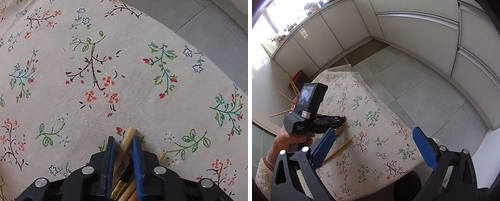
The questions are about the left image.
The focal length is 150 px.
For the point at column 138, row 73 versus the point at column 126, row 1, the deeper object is the point at column 126, row 1.
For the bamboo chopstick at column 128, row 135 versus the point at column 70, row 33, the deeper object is the point at column 70, row 33.
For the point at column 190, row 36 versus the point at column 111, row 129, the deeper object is the point at column 190, row 36.
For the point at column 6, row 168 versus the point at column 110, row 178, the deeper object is the point at column 6, row 168.
